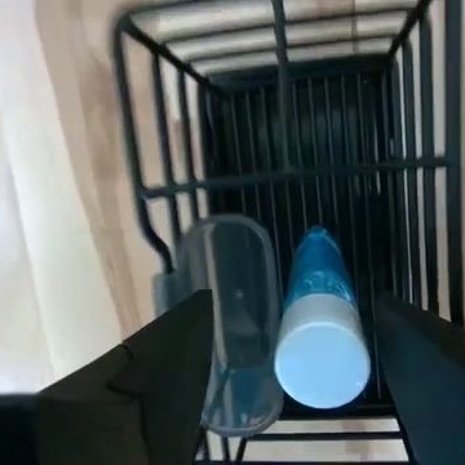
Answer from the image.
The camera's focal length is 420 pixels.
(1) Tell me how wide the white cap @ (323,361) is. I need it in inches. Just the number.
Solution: 0.8
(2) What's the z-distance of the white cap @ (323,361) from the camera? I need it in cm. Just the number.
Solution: 9.8
